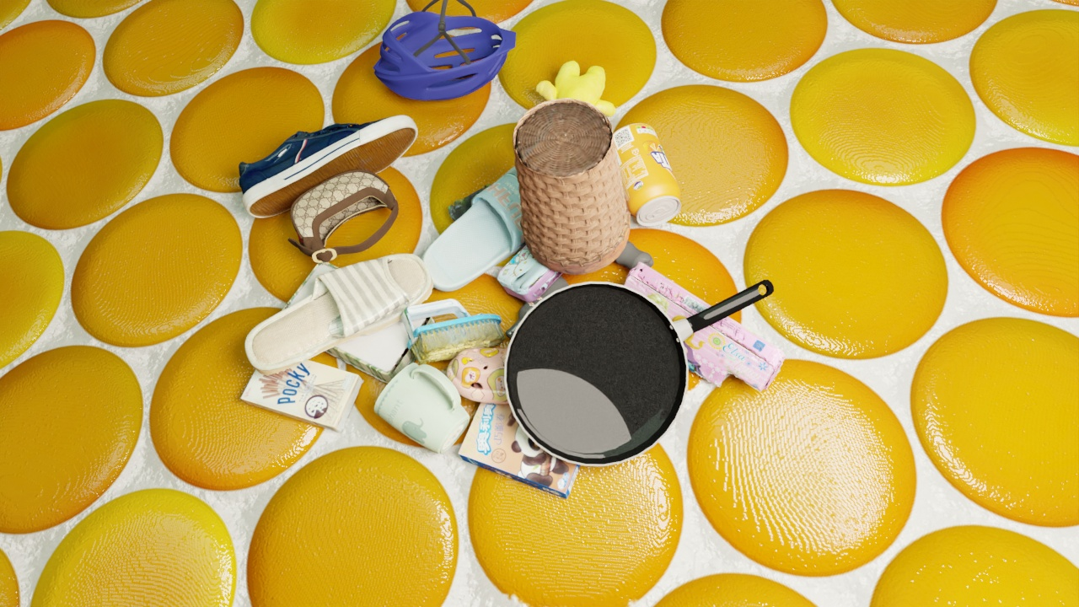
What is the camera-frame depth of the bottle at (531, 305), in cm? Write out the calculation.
Edge pixels: (505, 333), (564, 278)
Actual size across the line of sight: about 11.3 cm
Apparent size = sqrt((564 - 505)^2 + (333 - 278)^2) = 81 px
Focal length: about 770 px
Depth = focal length * actual size / apparent size = 770 * 11.3 / 81 = 107.4 cm
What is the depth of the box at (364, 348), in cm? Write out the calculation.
Edge pixels: (302, 284), (403, 366)
Actual size across the line of sight: about 18.6 cm
Apparent size = sqrt((403 - 302)^2 + (366 - 284)^2) = 130 px
Depth = focal length * actual size / apparent size = 770 * 18.6 / 130 = 110.2 cm
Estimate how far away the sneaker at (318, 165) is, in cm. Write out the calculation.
Edge pixels: (242, 194), (414, 121)
Actual size across the line of sight: about 29.5 cm
Apparent size = sqrt((414 - 242)^2 + (194 - 121)^2) = 187 px
Depth = focal length * actual size / apparent size = 770 * 29.5 / 187 = 121.5 cm
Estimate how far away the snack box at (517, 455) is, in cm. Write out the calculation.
Edge pixels: (468, 428), (579, 471)
Actual size across the line of sight: about 15.4 cm
Apparent size = sqrt((579 - 468)^2 + (471 - 428)^2) = 119 px
Depth = focal length * actual size / apparent size = 770 * 15.4 / 119 = 99.6 cm
